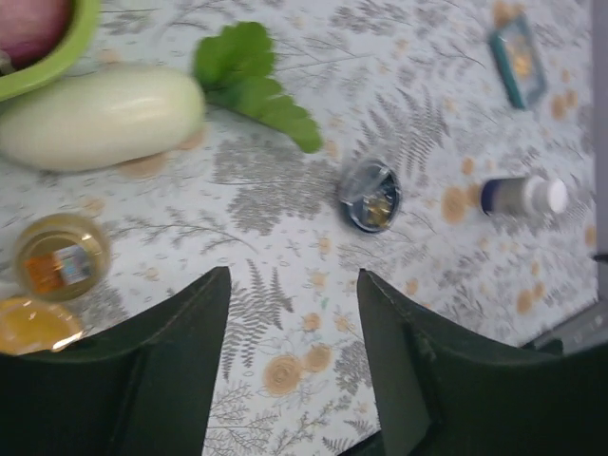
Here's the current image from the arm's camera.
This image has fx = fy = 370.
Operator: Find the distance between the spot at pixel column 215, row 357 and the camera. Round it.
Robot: Approximately 12 centimeters.
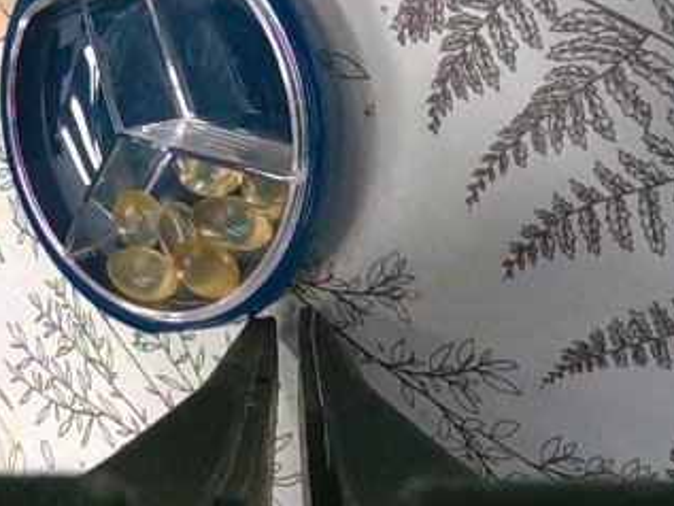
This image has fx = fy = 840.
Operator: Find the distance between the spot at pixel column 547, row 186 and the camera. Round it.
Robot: Approximately 12 centimeters.
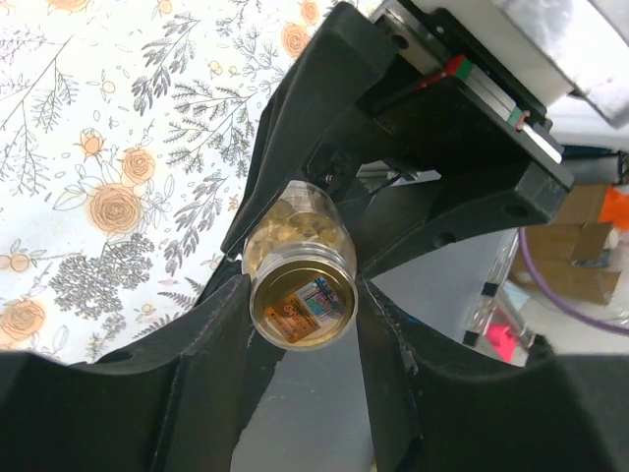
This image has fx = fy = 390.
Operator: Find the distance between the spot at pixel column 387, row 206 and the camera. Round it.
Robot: Approximately 19 centimeters.
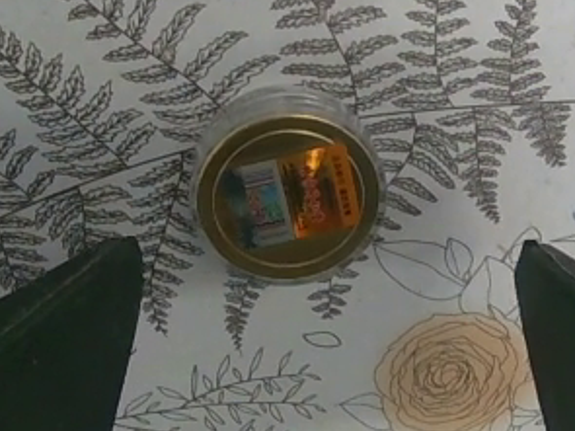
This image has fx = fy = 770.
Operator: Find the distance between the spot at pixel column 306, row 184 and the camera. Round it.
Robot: Approximately 15 centimeters.
